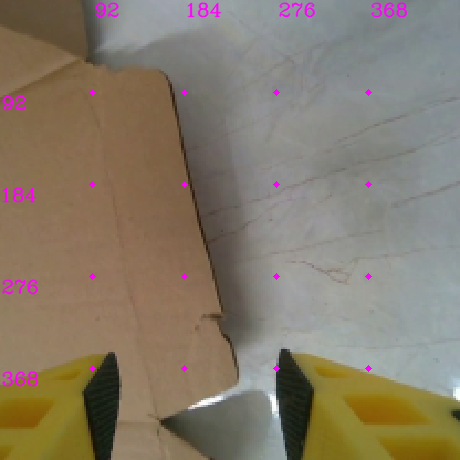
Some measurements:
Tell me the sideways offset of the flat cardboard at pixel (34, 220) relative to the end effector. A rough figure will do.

0.08 meters left

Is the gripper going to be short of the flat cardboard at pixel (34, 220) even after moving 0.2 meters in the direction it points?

no

